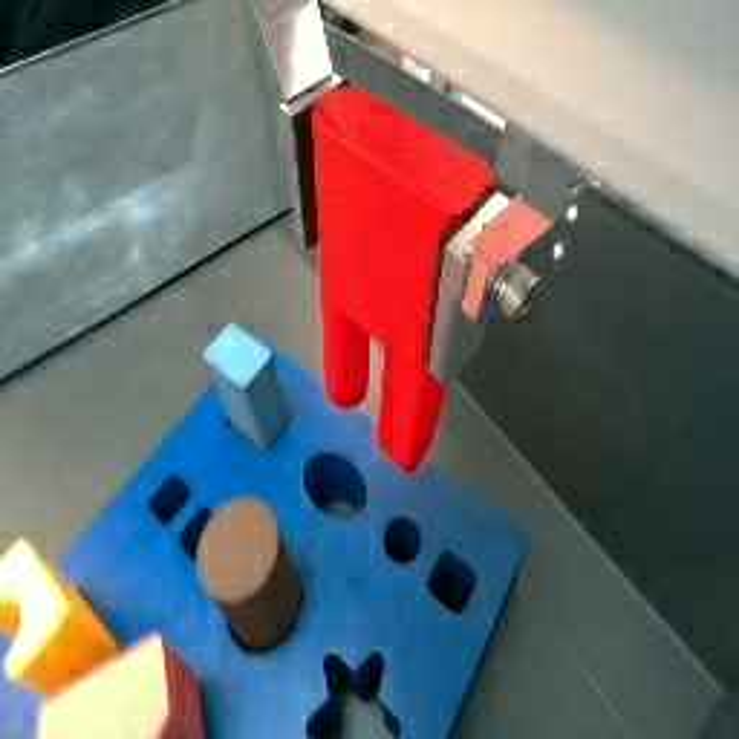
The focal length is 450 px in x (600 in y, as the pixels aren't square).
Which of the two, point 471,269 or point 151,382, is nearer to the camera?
point 471,269

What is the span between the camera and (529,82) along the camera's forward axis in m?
0.071

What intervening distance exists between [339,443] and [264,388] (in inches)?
2.25

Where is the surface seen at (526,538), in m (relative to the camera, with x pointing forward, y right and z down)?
(0.256, 0.094, 0.072)

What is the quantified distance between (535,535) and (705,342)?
137mm

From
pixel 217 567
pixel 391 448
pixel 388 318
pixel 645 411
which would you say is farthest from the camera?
pixel 645 411

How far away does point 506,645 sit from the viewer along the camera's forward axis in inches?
10.77

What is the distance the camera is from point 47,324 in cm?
44.7

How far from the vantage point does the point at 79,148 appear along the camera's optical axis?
46.4 centimetres

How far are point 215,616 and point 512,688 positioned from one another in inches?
6.86

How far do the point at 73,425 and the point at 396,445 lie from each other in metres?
0.350

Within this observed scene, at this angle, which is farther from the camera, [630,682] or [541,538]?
[541,538]

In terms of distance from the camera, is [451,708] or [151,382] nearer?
[451,708]

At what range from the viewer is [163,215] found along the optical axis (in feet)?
1.593

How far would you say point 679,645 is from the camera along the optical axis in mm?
263

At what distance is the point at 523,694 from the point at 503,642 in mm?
23

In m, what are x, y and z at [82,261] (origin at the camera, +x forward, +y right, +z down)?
(0.459, -0.287, -0.083)

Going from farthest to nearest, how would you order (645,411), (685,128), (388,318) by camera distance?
(645,411) > (388,318) > (685,128)

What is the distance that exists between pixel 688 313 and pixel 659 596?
13.2cm

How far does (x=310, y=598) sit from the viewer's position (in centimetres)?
25.0

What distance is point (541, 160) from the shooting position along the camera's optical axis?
0.090m

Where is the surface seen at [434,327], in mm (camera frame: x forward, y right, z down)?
(132, 21, -9)

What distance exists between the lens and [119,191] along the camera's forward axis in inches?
18.64
